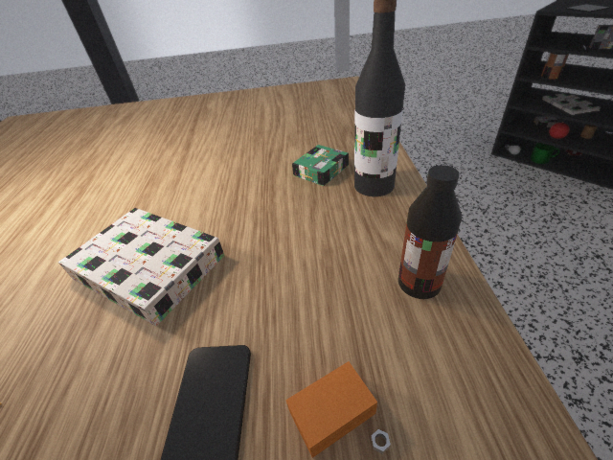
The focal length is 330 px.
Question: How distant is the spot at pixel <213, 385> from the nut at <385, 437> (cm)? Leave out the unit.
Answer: 18.7

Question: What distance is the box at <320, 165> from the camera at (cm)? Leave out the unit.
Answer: 65.1

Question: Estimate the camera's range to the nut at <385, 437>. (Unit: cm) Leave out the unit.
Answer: 31.5

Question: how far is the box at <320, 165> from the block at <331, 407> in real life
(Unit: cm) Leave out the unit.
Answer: 44.7

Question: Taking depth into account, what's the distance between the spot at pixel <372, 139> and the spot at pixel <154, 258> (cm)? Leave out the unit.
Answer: 38.1

